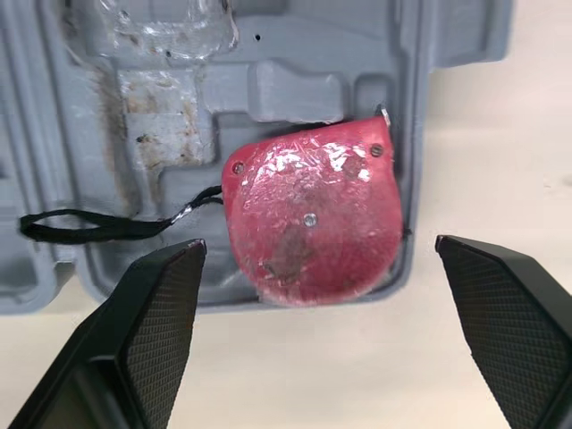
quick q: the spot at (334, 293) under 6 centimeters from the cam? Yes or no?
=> No
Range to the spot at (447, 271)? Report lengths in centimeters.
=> 9.7 centimeters
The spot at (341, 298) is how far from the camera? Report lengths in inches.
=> 4.6 inches
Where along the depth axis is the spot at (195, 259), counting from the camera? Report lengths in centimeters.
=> 9.2 centimeters
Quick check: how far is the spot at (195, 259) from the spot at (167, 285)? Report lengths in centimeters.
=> 2.0 centimeters
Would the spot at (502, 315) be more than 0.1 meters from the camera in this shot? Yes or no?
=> No
